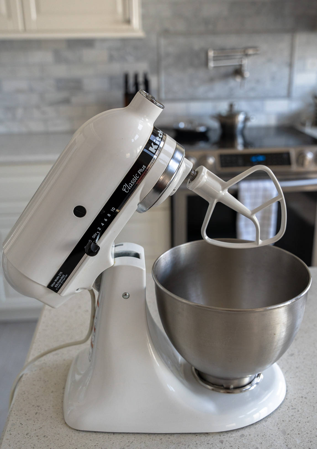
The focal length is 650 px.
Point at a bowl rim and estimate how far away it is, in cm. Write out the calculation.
Location: (228, 308)
Edge pixels: (153, 278), (306, 291)
Size in pixels = sqrt((306 - 153)^2 + (291 - 278)^2) = 154 px
Actual size: about 20.4 cm
Distance from the camera = focal length * actual size / size in pixels = 650 * 20.4 / 154 = 86.1 cm
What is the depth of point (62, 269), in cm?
89.8
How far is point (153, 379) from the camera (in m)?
0.929
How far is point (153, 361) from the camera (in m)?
0.936
